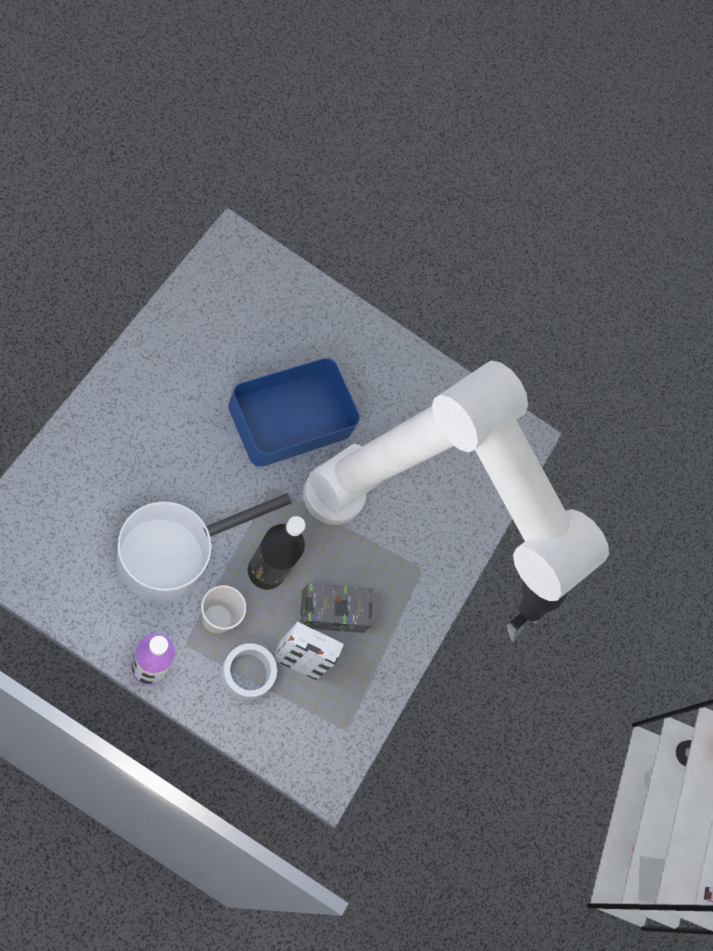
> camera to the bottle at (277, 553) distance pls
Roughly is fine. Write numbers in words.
two hundred centimetres
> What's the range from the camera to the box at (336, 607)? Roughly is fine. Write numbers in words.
two hundred fourteen centimetres
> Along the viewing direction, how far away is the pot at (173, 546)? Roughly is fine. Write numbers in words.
two hundred sixteen centimetres
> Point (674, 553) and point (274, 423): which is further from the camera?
point (674, 553)
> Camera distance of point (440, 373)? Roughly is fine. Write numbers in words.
two hundred forty-four centimetres
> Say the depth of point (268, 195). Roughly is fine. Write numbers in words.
three hundred fifty-one centimetres
